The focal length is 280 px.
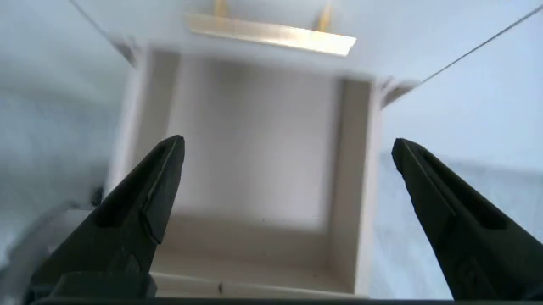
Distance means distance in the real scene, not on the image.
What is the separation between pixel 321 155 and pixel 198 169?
22.0cm

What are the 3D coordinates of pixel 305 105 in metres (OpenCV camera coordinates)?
(0.064, -0.084, 0.507)

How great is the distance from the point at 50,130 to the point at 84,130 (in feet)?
0.314

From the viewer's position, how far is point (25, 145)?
794mm

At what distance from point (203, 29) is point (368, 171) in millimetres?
267

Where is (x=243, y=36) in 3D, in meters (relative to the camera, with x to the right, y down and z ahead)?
(-0.024, -0.104, 0.249)

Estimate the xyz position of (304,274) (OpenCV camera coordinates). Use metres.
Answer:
(0.055, 0.201, 0.451)

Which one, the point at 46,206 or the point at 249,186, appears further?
the point at 46,206

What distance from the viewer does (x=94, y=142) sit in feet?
2.636

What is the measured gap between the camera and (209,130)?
19.30 inches

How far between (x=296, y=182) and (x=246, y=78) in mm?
209

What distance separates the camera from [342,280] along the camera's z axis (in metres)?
0.418

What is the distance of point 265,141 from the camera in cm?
49.7

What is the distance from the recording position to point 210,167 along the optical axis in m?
0.488

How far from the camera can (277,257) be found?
1.615 ft

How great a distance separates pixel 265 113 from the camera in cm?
50.1

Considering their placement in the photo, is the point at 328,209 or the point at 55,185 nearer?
the point at 328,209

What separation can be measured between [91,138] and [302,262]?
2.286ft

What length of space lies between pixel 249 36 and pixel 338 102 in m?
0.301

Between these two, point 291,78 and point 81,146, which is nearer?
point 291,78

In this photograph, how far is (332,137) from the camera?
1.657 feet
